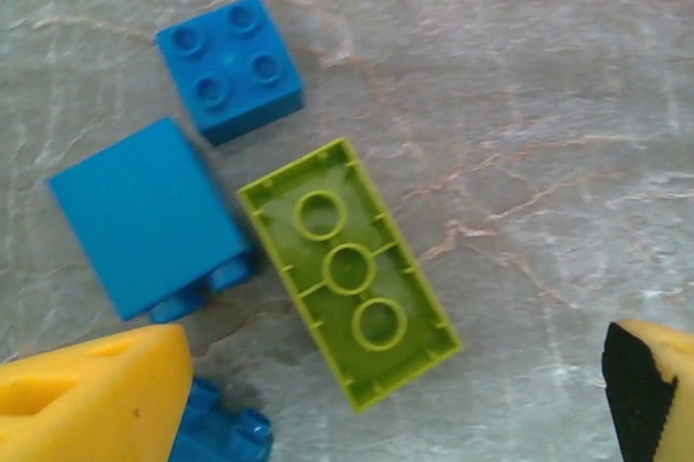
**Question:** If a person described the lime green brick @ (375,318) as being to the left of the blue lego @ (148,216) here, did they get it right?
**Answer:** No

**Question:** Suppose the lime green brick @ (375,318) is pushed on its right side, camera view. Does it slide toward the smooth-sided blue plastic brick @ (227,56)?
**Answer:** Yes

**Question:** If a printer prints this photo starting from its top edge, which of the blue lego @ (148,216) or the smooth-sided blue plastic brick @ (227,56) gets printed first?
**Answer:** The smooth-sided blue plastic brick

